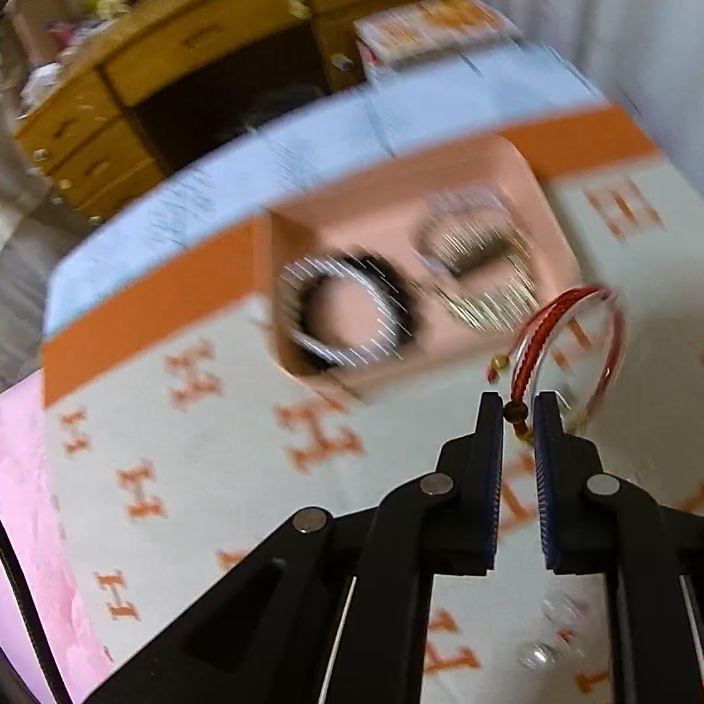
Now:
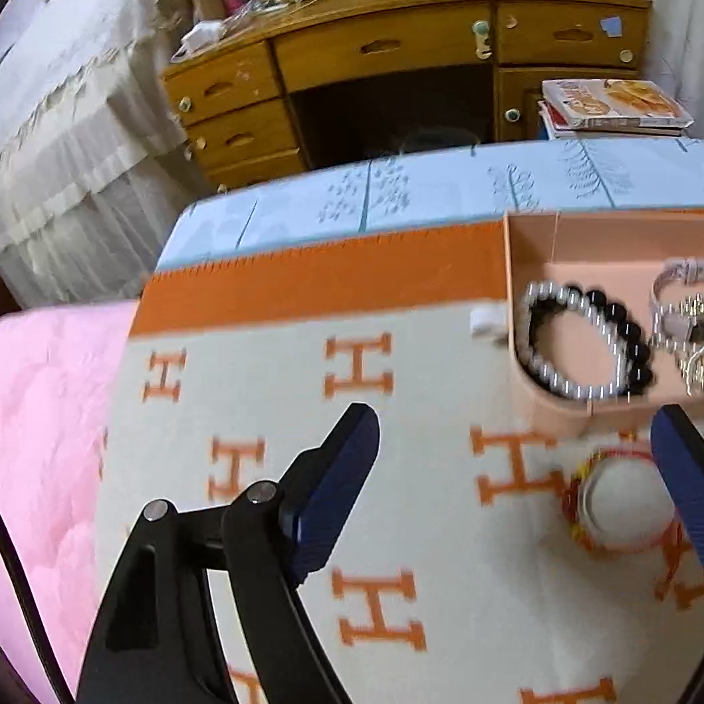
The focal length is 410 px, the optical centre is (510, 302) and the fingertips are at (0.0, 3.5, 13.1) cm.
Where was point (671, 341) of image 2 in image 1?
[440, 284]
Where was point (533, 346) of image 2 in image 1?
[304, 326]
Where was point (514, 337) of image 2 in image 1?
[275, 326]
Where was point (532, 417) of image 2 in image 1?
[320, 389]
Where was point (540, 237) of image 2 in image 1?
[305, 216]
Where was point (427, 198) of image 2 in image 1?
[230, 196]
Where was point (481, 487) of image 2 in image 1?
[297, 458]
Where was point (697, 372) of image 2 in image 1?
[465, 312]
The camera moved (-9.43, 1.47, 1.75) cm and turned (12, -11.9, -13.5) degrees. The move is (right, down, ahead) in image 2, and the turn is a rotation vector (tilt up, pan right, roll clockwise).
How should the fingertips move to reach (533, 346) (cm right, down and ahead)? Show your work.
In image 1: (304, 326)
Lens distortion: too large to triangulate
Estimated depth ≈ 24.0 cm
Right of the camera = (x − centre x) × depth / focal length = (533 − 510) × 24.0 / 410 = 1.3 cm
Down from the camera = (y − centre y) × depth / focal length = (346 − 302) × 24.0 / 410 = 2.6 cm
Offset = (right, down, depth) − fingertips = (1.3, 2.6, 24.0) − (0.0, 3.5, 13.1) = (1.3, -0.9, 10.9) cm
Between the fingers? no
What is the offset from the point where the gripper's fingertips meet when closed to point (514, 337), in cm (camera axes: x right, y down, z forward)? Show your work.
In image 1: (275, 326)
Lens distortion: too large to triangulate
Estimated depth ≈ 20.5 cm
Right of the camera = (x − centre x) × depth / focal length = (514 − 510) × 20.5 / 410 = 0.2 cm
Down from the camera = (y − centre y) × depth / focal length = (337 − 302) × 20.5 / 410 = 1.8 cm
Offset = (right, down, depth) − fingertips = (0.2, 1.8, 20.5) − (0.0, 3.5, 13.1) = (0.2, -1.7, 7.4) cm
Between the fingers? no
